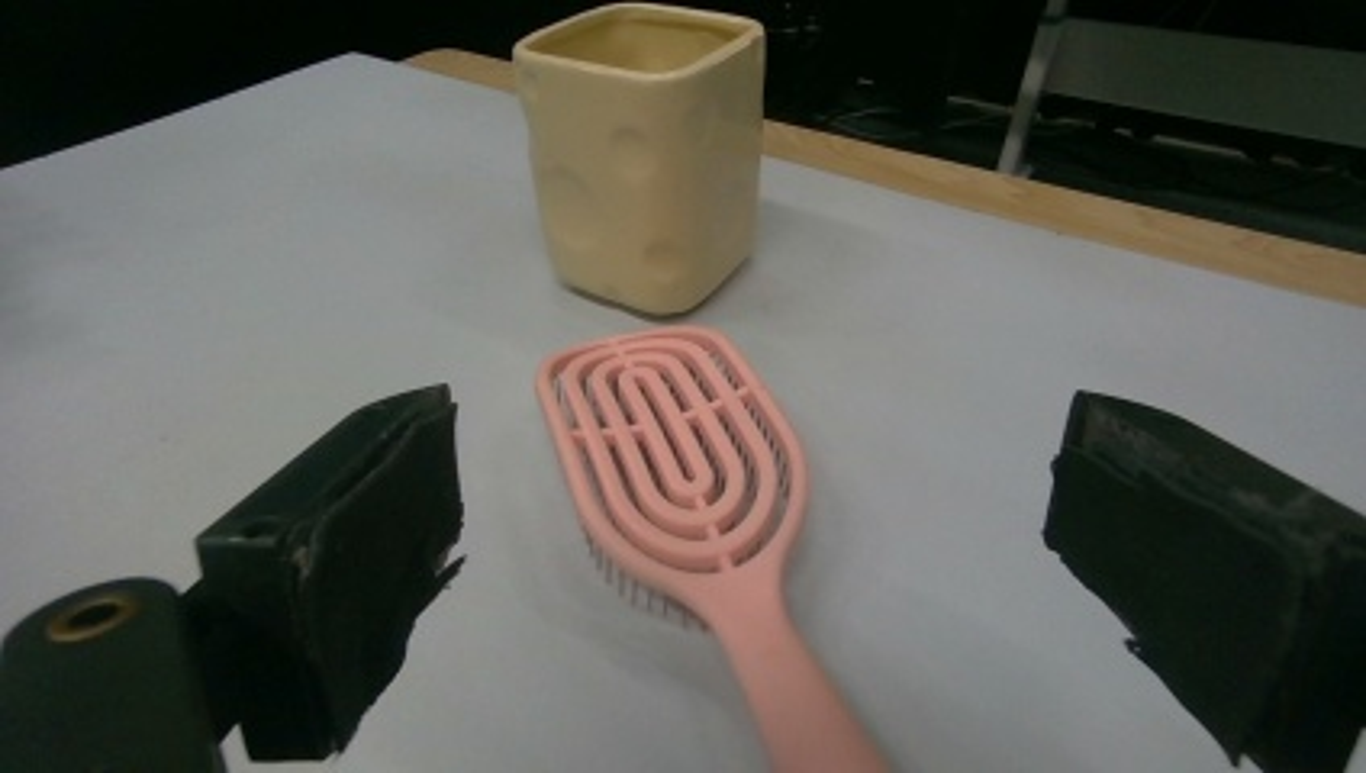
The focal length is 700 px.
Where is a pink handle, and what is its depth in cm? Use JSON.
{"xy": [816, 742], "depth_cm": 16.0}
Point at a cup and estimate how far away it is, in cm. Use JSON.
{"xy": [655, 227], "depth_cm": 28.1}
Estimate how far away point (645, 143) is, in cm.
25.8
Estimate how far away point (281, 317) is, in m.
0.33
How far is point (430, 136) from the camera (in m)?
0.48
